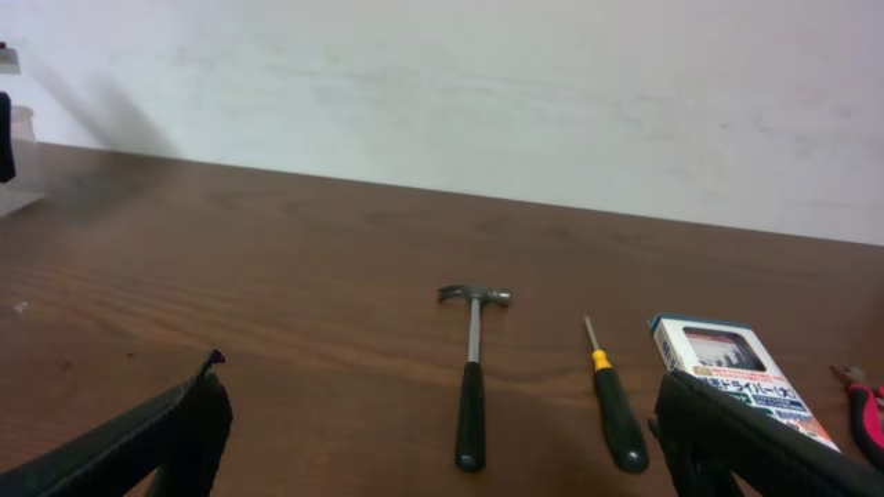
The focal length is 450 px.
Query: Does `assert z(the hammer at (479, 296)) <= z(the screwdriver at (625, 436))` pass, with z the distance along the camera's optical axis?
(A) no
(B) yes
Result: A
Query: Of the screwdriver at (625, 436) or the hammer at (479, 296), which one would someone be wrong to call the one on the left in this photo?
(A) the screwdriver
(B) the hammer
Result: A
Query: Which direction should the hammer at (479, 296) be pushed, toward the camera or away from the camera, so it ends up the same distance from the lens as the screwdriver at (625, 436)?
(A) away from the camera
(B) toward the camera
Result: B
Query: Someone faces the lens and wants the hammer at (479, 296). Starting from the screwdriver at (625, 436), which way should they reach, their right or left?
(A) left
(B) right
Result: B
